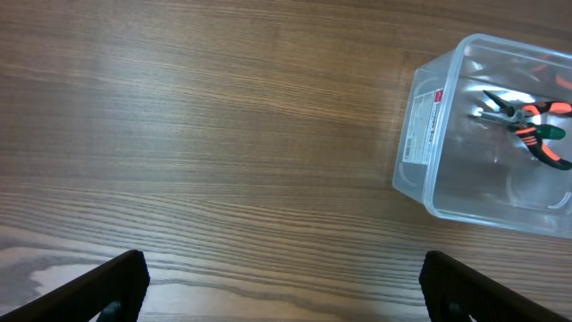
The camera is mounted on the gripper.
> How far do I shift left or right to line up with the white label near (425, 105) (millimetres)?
right 158
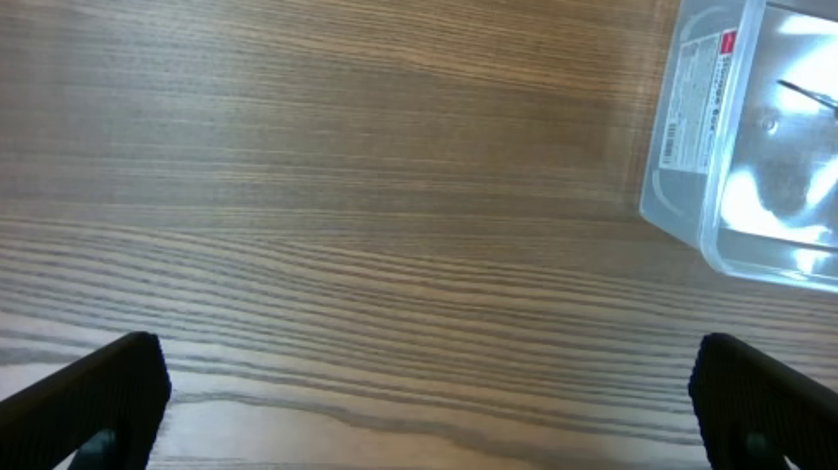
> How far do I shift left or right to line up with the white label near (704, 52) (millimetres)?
right 162
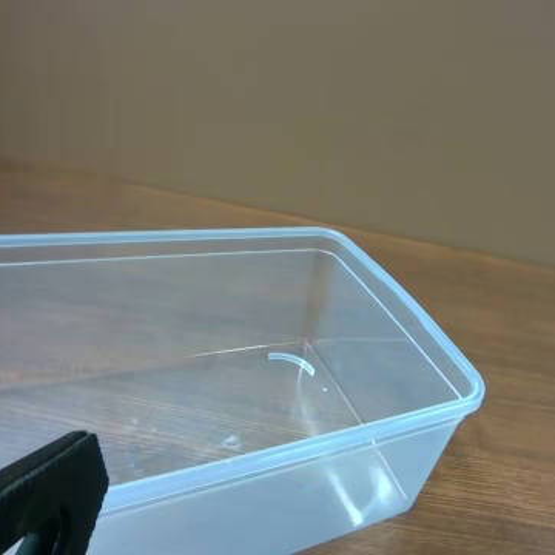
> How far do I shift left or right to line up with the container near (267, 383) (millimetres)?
left 55
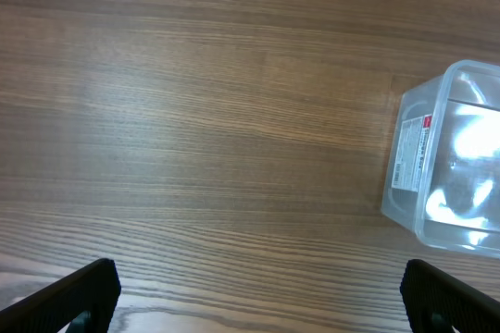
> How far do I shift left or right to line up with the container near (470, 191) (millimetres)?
right 278
